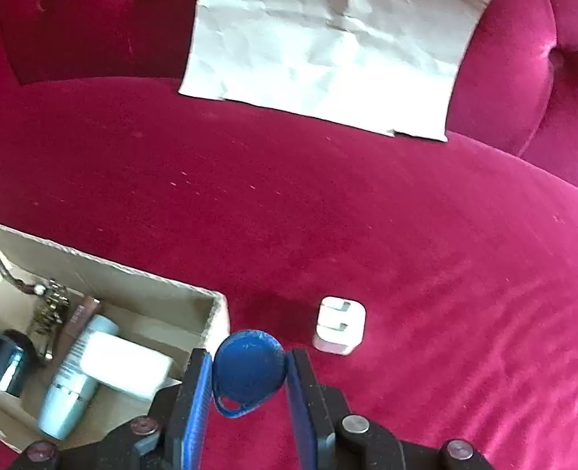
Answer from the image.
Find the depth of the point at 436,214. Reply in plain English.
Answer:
The point at 436,214 sits 11.5 inches from the camera.
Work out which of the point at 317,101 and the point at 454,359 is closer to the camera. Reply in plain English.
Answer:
Weighing the point at 317,101 against the point at 454,359 for camera distance, the nearer is the point at 454,359.
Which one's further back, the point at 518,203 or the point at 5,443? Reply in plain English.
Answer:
Out of the point at 518,203 and the point at 5,443, the one further from the camera is the point at 518,203.
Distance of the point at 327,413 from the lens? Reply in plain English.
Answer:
Relative to the camera, the point at 327,413 sits at a depth of 3.0 inches.
